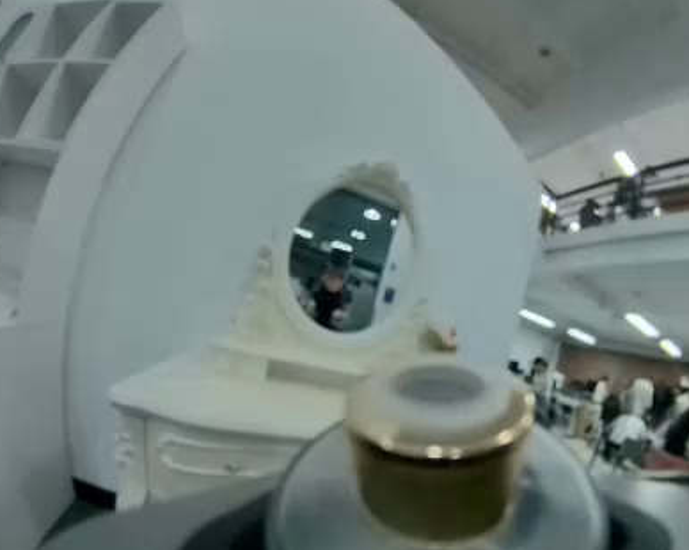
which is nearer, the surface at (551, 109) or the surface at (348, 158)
the surface at (348, 158)
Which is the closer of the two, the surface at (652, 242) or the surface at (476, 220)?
the surface at (476, 220)
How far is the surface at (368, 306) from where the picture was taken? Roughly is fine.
99 cm
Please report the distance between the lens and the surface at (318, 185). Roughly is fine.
96 cm
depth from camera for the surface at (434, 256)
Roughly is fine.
103 cm
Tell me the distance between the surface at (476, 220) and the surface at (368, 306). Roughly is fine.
62 cm
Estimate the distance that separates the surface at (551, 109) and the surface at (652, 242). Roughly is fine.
307 cm
